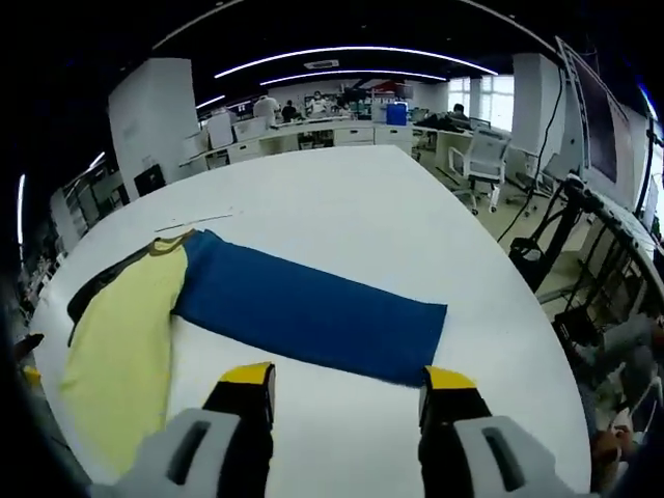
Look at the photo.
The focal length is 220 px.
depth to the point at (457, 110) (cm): 302
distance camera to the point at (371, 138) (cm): 190
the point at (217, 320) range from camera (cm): 21
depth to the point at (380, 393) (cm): 15
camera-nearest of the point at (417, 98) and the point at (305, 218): point at (305, 218)
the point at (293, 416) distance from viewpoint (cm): 14
